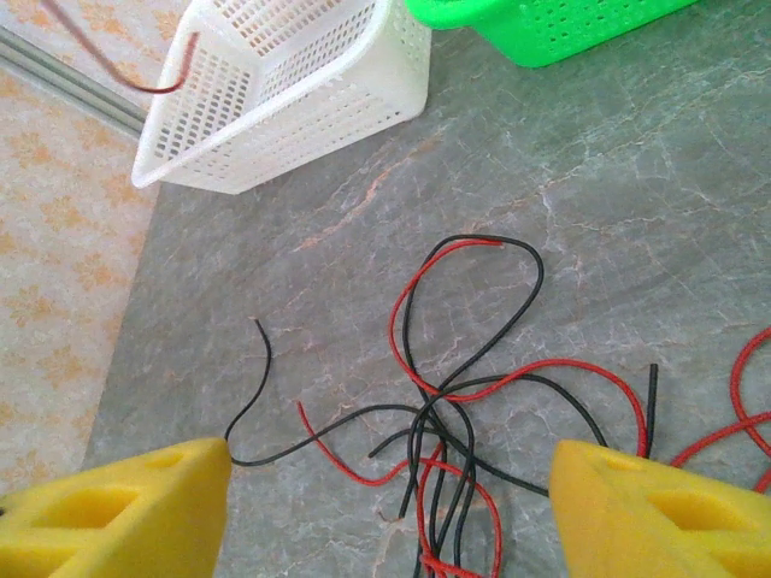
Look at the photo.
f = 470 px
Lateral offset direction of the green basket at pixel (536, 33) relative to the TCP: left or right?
right
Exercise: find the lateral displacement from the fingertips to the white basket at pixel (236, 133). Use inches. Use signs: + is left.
+4.8
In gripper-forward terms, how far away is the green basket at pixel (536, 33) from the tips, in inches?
10.2
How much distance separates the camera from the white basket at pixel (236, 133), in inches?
14.5
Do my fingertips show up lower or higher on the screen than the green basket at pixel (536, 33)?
lower
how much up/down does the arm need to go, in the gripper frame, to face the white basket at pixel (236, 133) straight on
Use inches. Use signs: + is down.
-0.7
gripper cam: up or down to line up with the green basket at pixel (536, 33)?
up
